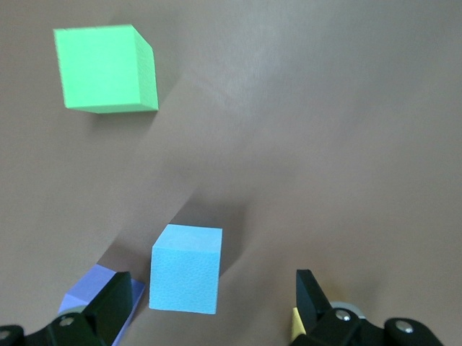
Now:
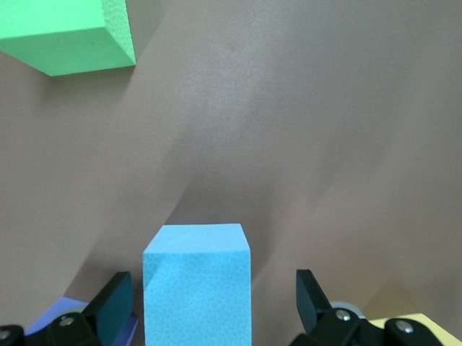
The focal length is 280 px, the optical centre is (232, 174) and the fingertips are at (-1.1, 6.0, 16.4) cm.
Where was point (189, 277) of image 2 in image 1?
[179, 265]
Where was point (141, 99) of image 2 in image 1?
[160, 134]
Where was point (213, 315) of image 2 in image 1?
[193, 289]
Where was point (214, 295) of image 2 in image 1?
[194, 278]
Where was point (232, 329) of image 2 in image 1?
[204, 300]
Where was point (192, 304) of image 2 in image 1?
[180, 281]
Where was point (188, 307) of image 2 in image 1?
[177, 282]
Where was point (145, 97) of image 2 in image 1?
[163, 133]
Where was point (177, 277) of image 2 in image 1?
[172, 264]
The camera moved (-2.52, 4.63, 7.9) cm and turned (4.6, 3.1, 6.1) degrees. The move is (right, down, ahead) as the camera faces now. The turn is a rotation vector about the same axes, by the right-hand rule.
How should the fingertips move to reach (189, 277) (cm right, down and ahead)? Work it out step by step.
Match in image 1: (179, 265)
Lens distortion: small
Without the rotation = (179, 265) rotated by (-4.6, -3.1, -6.1) degrees = (173, 298)
Shift in y = 298 - 277 = 21 px
Pixels from centre = 298 - 174 = 124 px
Depth = (focal length * move down - pixels from centre * move ahead) / shift = (280 * 4.63 - 124 * 7.9) / 21 = (1296.4 - 979.6) / 21 = 316.8 / 21 = 15.1 cm
Right of the camera = (x - centre x) * depth / focal length = (189 - 232) * 15.1 / 280 = -2.3 cm
Down from the camera = (y - centre y) * depth / focal length = (277 - 174) * 15.1 / 280 = 5.6 cm
Offset = (right, down, depth) - fingertips = (-2.3, 5.6, 15.1) - (-1.1, 6.0, 16.4) = (-1.2, -0.4, -1.3) cm
If I closed now, would that point be between the fingertips? yes
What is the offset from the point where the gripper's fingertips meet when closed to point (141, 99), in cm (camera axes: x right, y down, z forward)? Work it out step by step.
Match in image 1: (160, 134)
Lens distortion: small
Without the rotation = (160, 134) rotated by (-4.6, -3.1, -6.1) degrees = (141, 165)
Shift in y = 165 - 99 = 66 px
Pixels from centre = 165 - 174 = -9 px
Depth = (focal length * move down - pixels from centre * move ahead) / shift = (280 * 4.63 - (-9) * 7.9) / 66 = (1296.4 - (-71.1)) / 66 = 1367.5 / 66 = 20.7 cm
Right of the camera = (x - centre x) * depth / focal length = (141 - 232) * 20.7 / 280 = -6.7 cm
Down from the camera = (y - centre y) * depth / focal length = (99 - 174) * 20.7 / 280 = -5.5 cm
Offset = (right, down, depth) - fingertips = (-6.7, -5.5, 20.7) - (-1.1, 6.0, 16.4) = (-5.6, -11.5, 4.3) cm
If I closed now, would that point be between the fingertips? no
